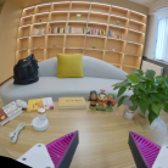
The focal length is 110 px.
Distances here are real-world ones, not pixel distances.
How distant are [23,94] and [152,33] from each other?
131.21 inches

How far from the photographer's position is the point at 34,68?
1.273 meters

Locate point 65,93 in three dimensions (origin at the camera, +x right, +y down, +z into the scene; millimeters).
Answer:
(-206, 95, 1138)

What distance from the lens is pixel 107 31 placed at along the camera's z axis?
2.617m

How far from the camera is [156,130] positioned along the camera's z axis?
0.501 m

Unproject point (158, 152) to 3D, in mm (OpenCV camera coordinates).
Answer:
(71, 68, 68)

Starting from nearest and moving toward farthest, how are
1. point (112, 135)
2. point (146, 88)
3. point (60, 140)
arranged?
1. point (60, 140)
2. point (112, 135)
3. point (146, 88)

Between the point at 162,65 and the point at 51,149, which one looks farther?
the point at 162,65

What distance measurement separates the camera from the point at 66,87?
48.03 inches

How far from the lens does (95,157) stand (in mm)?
371

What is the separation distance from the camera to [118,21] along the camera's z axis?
2562 millimetres

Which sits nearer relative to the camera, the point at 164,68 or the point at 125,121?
the point at 125,121

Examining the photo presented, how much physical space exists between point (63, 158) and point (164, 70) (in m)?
2.645

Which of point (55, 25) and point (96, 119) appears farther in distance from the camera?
point (55, 25)

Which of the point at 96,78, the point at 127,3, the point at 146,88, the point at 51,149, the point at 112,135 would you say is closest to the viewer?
the point at 51,149

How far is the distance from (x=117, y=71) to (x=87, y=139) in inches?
56.20

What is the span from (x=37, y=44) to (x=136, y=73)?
299.2cm

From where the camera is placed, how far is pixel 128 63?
3.188 metres

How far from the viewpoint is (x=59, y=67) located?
152.1cm

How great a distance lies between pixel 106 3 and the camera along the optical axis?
220.6cm

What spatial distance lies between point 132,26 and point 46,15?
2564mm

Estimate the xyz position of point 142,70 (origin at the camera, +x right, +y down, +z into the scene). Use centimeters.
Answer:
(176.9, -46.0, 287.3)

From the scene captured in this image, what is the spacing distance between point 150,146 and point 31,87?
1282 mm
